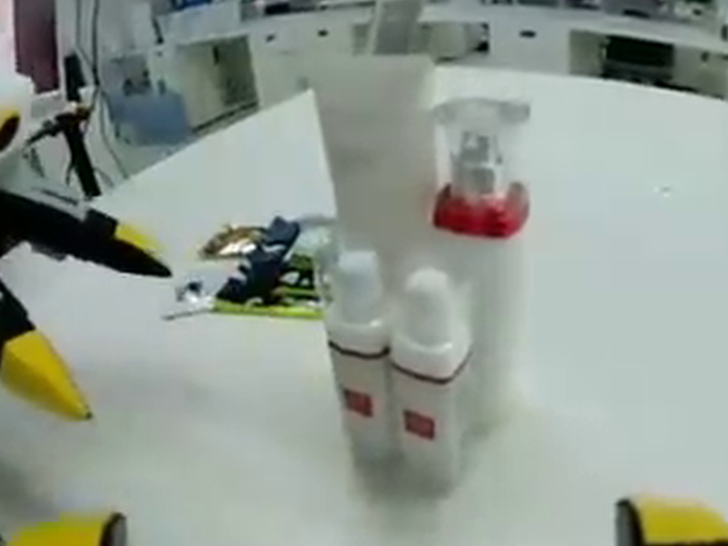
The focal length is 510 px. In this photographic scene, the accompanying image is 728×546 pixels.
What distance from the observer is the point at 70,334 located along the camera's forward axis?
1.236 feet

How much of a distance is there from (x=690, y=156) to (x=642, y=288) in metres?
0.350

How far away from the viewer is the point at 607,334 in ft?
1.007

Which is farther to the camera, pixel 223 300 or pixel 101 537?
pixel 223 300

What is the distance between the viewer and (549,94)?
83.8 cm

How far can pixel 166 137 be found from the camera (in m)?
3.479

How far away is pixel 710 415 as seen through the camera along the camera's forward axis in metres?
0.234

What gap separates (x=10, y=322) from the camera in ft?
0.625

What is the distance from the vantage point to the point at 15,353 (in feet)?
0.594

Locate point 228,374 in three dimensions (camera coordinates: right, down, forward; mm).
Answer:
(-90, 67, 319)

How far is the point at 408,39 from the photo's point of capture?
2058 millimetres

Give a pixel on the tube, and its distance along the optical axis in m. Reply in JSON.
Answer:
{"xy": [384, 173], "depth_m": 0.220}

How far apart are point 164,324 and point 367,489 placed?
223 mm

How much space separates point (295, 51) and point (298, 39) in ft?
0.253

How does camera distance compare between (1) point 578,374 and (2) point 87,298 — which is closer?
(1) point 578,374

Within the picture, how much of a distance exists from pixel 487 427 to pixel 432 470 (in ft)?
0.173

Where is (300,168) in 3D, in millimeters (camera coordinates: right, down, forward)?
(-80, -131, 618)

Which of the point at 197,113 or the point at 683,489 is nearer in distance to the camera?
the point at 683,489
